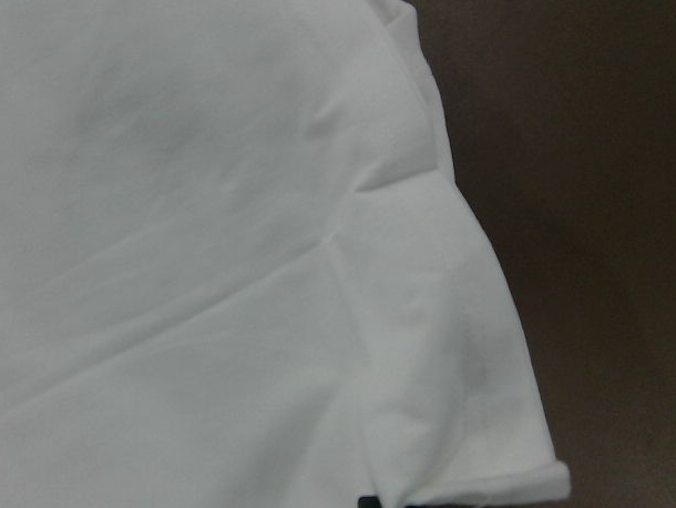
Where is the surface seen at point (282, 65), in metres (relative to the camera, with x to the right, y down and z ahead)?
(-0.024, -0.082, 0.222)

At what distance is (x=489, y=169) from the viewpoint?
20.1 centimetres

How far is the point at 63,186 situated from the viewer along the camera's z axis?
0.692 feet

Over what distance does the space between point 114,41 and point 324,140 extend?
9.3 cm

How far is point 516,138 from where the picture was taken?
0.655 ft

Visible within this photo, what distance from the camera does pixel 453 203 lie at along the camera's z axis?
202 mm

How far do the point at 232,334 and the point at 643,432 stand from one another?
17.2 cm

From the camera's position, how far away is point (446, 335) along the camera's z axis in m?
0.184

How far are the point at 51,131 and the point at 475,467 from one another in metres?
0.208

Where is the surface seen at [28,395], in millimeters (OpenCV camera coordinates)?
(-132, 60, 220)

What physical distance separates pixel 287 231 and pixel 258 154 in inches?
1.41

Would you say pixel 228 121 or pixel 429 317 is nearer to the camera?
pixel 429 317

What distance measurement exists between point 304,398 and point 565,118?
6.10 inches

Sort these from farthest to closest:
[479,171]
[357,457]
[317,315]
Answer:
[317,315] > [479,171] > [357,457]

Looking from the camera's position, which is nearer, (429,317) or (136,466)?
(429,317)

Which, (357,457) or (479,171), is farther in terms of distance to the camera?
(479,171)

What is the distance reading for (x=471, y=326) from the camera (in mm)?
185

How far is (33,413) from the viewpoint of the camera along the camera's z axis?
0.224 metres

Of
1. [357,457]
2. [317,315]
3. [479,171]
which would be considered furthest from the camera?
[317,315]

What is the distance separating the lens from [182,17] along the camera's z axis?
0.210m

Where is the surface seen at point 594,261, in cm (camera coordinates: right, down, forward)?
(10.0, 0.3, 19.8)

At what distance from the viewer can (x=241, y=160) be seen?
8.82 inches

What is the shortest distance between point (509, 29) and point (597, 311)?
11.5cm
